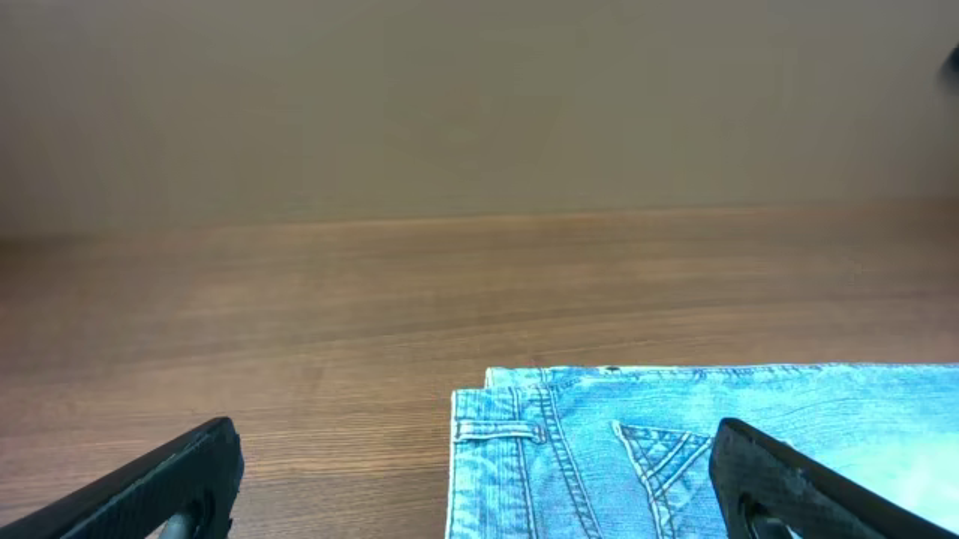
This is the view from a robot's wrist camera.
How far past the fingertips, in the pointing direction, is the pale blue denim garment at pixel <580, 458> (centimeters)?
12.0 centimeters

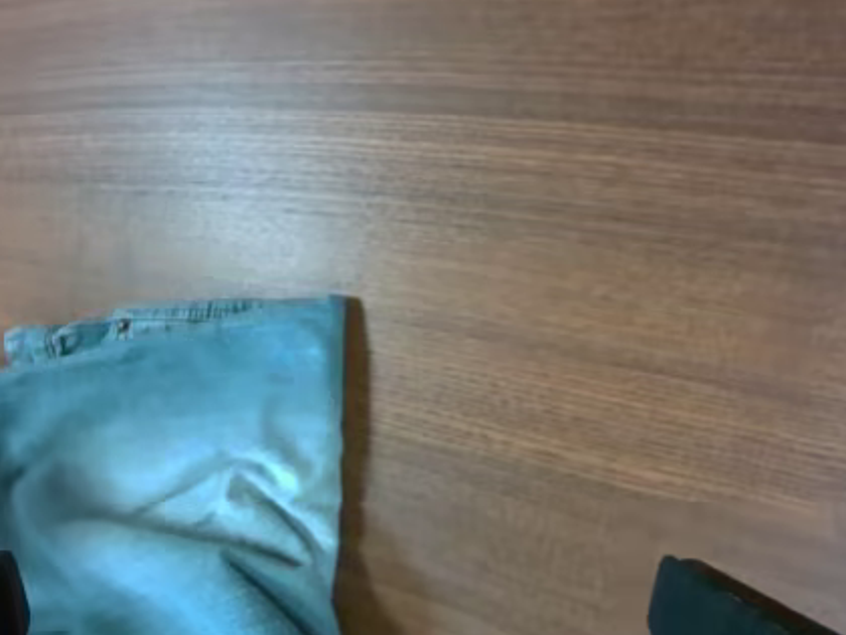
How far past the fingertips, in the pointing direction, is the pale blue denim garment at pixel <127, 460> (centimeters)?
24.6 centimeters

